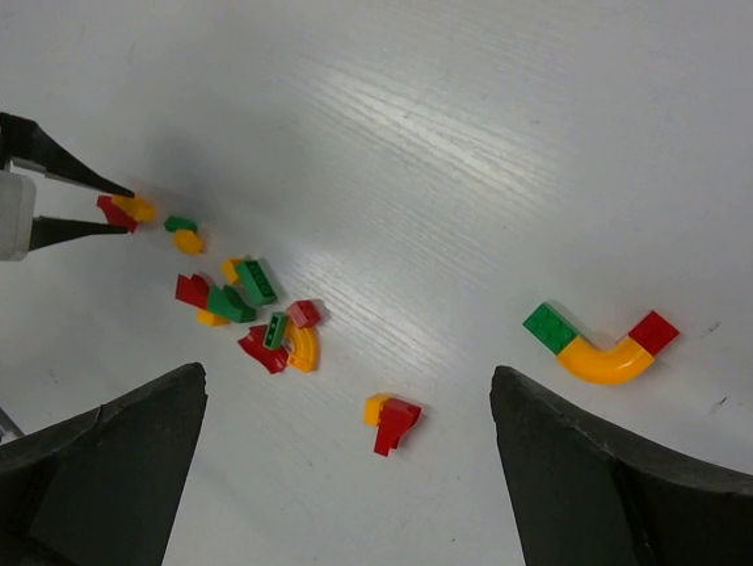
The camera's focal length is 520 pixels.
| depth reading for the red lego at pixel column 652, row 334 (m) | 0.246 |
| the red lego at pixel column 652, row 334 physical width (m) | 0.017 |
